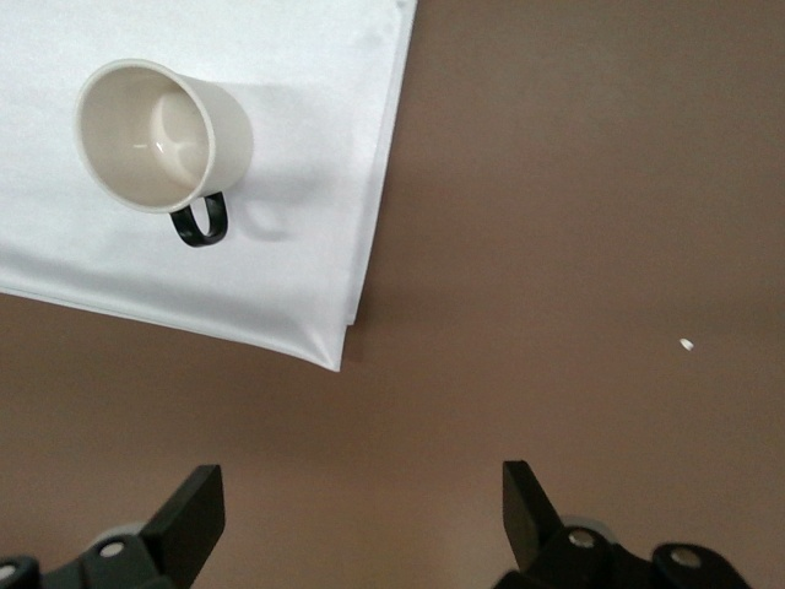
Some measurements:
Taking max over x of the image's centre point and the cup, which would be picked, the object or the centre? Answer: the centre
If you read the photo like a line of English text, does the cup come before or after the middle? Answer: before
